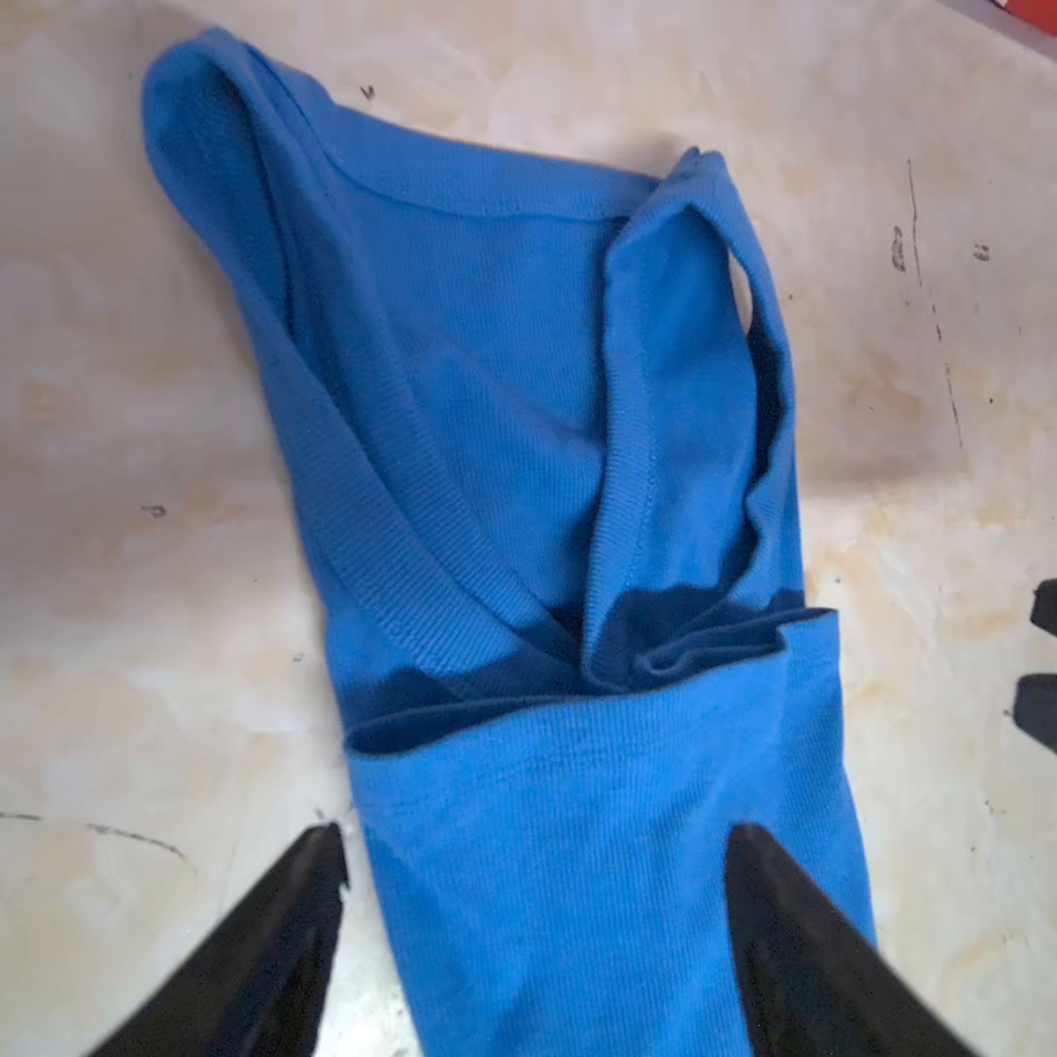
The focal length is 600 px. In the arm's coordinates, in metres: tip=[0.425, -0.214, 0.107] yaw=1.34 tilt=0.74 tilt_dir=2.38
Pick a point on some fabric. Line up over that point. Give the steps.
Fabric: at (530, 402)
Going straight down, the gripper lands at: (417, 774)
Offset right in the image ~ 0.042 m
Offset up in the image ~ 0.105 m
Image right, in the arm's axes = (cos(yaw), sin(yaw)) = (cos(1.34), sin(1.34)) = (0.229, 0.973)
Image up, in the arm's axes = (-sin(yaw), cos(yaw)) = (-0.973, 0.229)
Move = offset right * image right + offset up * image up = 0.042 * (0.229, 0.973) + 0.105 * (-0.973, 0.229) = (-0.093, 0.065) m
Target = tip + move = (0.425, -0.214) + (-0.093, 0.065) = (0.332, -0.149) m
Length of the move = sqrt((-0.093)**2 + 0.065**2) = 0.113 m
Lined up before the move (within 0.02 m)? 0.113 >= 0.02, so no
